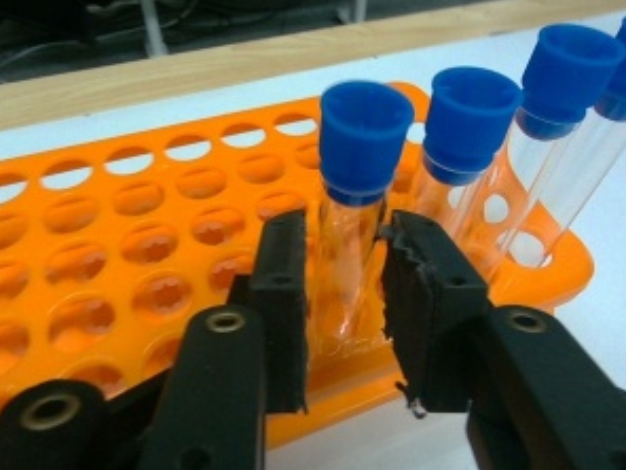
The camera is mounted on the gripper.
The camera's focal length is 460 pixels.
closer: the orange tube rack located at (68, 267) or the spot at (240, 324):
the spot at (240, 324)
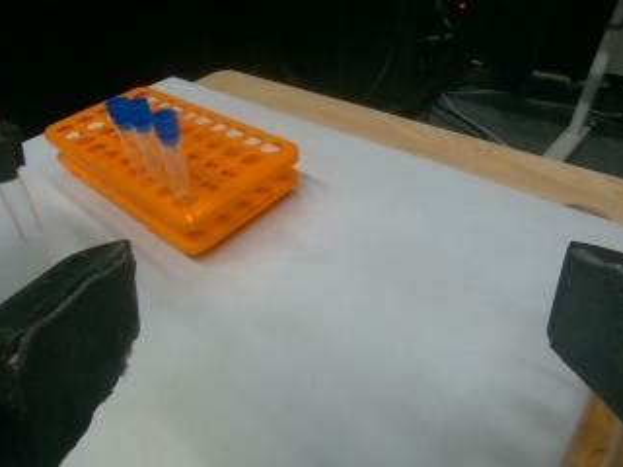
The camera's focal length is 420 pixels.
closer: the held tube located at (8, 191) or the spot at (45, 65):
the held tube located at (8, 191)
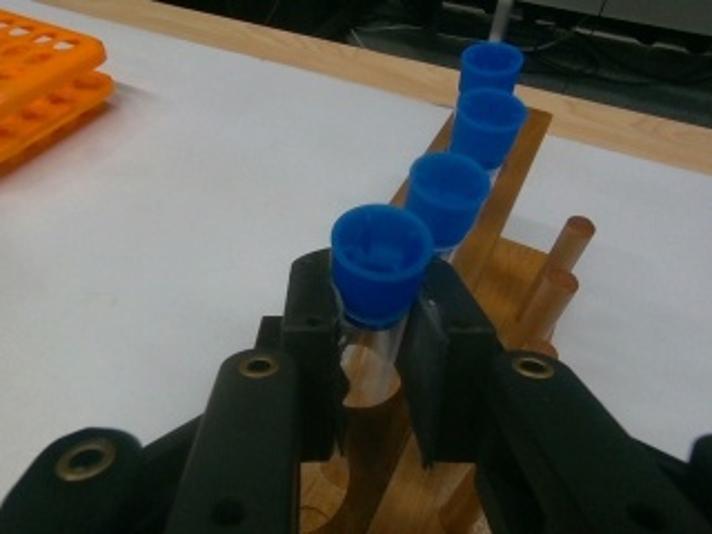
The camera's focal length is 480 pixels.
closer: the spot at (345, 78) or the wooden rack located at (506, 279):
the wooden rack located at (506, 279)
